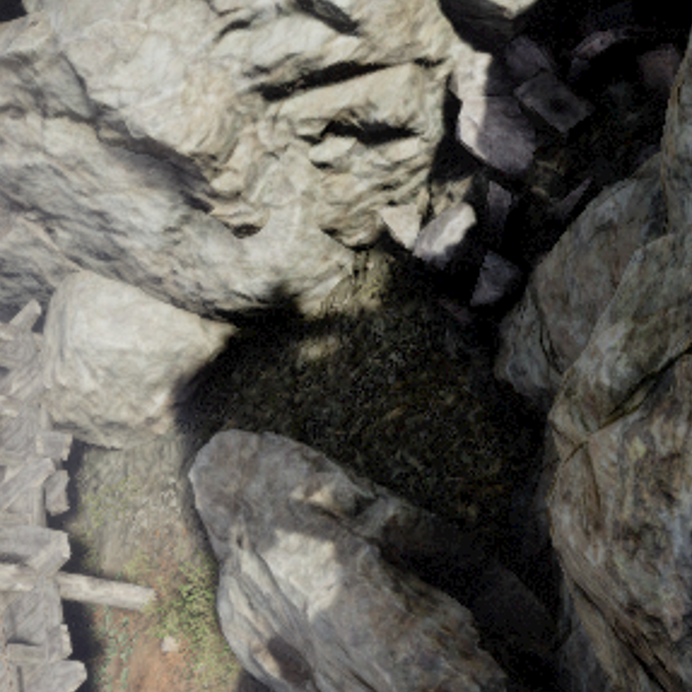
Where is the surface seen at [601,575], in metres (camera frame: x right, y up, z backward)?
(1.28, -1.14, -3.65)

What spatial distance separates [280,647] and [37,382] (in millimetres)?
8797

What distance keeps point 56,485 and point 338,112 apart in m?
8.48

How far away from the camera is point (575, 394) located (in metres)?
4.10

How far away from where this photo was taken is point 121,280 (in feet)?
51.0

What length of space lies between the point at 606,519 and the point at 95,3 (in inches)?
454

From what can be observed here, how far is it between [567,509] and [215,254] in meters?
10.6

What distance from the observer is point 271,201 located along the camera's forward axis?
1283 centimetres

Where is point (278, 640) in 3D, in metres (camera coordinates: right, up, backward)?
(-0.78, -3.67, -9.53)

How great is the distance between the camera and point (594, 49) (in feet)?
33.2

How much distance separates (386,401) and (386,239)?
117 inches

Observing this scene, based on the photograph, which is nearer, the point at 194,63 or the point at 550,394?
the point at 550,394

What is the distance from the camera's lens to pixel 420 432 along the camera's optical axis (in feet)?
37.4

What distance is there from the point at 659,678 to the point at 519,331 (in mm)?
6399

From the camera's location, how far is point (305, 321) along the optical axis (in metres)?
14.0

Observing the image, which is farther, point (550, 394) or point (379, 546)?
point (550, 394)

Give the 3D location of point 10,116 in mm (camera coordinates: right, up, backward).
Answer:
(-5495, 3786, -13857)

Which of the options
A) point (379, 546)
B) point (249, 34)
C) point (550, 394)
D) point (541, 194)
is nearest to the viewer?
point (379, 546)

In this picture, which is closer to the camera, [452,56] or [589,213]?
[589,213]

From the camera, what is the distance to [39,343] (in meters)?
18.1

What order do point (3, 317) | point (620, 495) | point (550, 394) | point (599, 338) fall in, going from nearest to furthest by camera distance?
point (620, 495)
point (599, 338)
point (550, 394)
point (3, 317)

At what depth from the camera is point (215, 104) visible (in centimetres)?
1204

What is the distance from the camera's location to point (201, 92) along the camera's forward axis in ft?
39.2
